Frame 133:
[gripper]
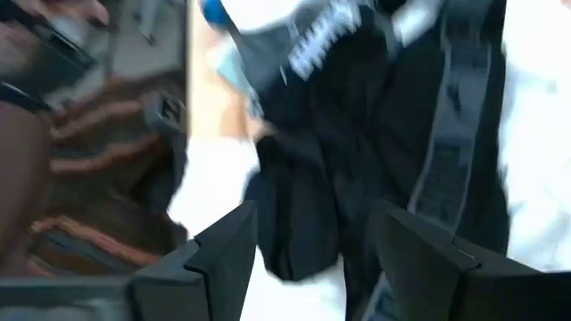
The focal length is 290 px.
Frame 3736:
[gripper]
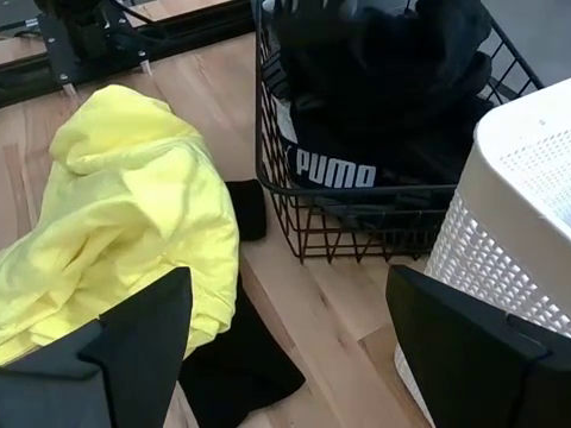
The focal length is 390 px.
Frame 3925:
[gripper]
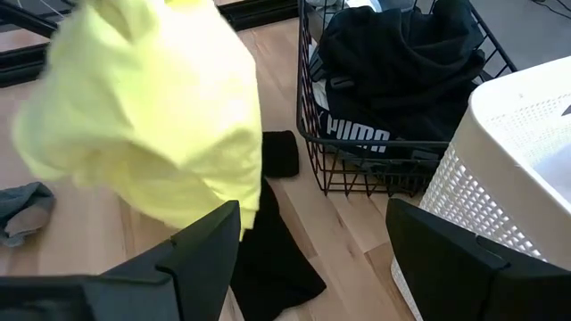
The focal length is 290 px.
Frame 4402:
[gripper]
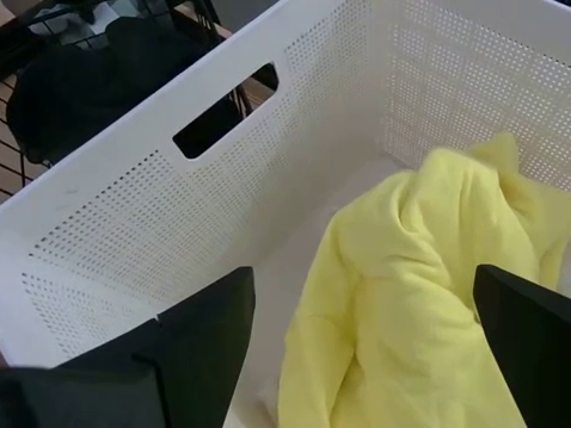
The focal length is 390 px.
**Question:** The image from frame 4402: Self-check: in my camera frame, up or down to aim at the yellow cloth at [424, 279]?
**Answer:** Down

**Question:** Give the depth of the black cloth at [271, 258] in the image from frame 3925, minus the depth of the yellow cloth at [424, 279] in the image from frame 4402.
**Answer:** 0.084 m

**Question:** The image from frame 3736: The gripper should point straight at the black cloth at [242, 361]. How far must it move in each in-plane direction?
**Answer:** Left by 0.024 m, down by 0.151 m

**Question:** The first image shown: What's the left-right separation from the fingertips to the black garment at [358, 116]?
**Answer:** Right by 0.051 m

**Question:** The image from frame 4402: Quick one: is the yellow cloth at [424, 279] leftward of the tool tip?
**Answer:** Nope

